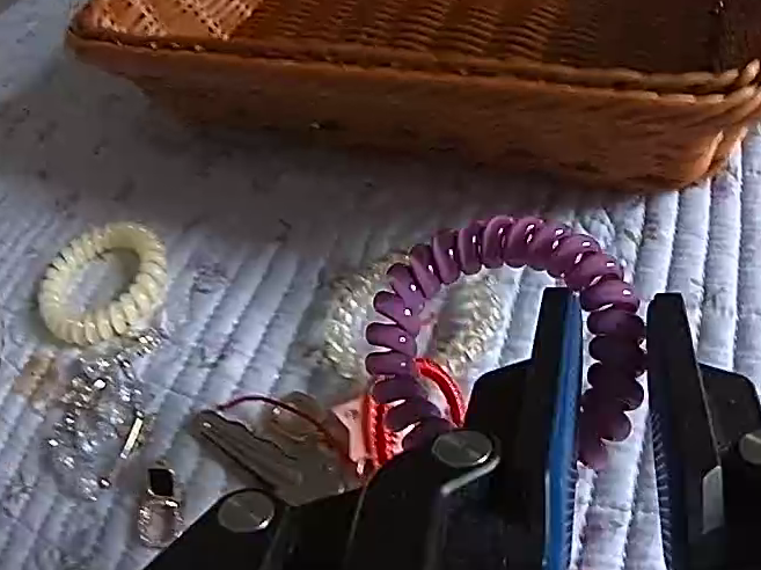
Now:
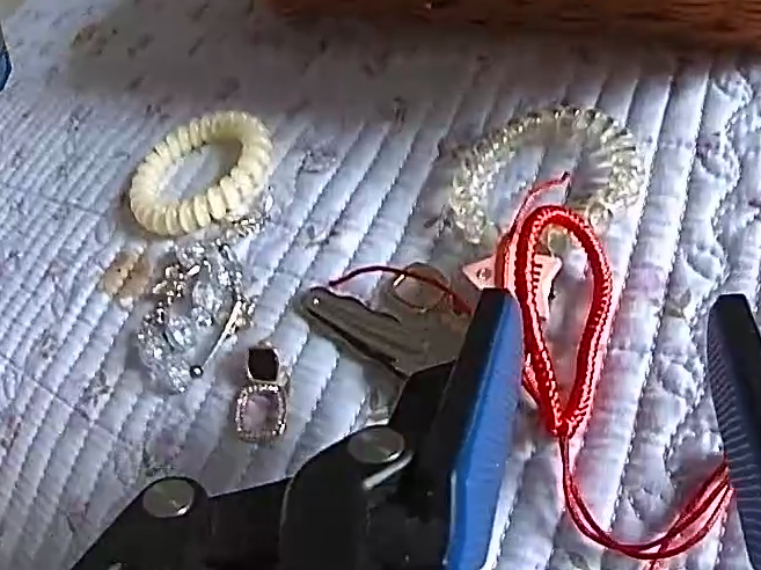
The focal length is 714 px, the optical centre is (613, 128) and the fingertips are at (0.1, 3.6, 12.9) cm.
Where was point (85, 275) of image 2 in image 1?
[1, 374]
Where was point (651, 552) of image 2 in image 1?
out of view
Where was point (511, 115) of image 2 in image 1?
[386, 247]
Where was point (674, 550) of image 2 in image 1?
out of view
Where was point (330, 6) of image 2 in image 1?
[223, 118]
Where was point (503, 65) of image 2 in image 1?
[383, 192]
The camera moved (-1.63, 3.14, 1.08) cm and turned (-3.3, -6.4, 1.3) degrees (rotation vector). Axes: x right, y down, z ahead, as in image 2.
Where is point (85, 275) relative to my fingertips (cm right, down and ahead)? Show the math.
Same point in image 1: (1, 374)
Lens distortion: too large to triangulate
Depth ≈ 18.7 cm
Right of the camera ≈ -17.7 cm
Down from the camera ≈ 4.9 cm
From the fingertips = (right, down, depth) - fingertips = (-17.7, 4.9, 18.7) - (0.1, 3.6, 12.9) = (-17.8, 1.3, 5.8) cm
Is that point where the fingertips would close? no
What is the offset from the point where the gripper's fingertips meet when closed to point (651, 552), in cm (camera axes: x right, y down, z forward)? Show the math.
Same point in image 1: out of view, so can't triangulate
Depth ≈ 12.3 cm
Right of the camera ≈ 0.8 cm
Down from the camera ≈ 8.4 cm
From the fingertips = (right, down, depth) - fingertips = (0.8, 8.4, 12.3) - (0.1, 3.6, 12.9) = (0.7, 4.8, -0.6) cm
Is that point where the fingertips would close? no
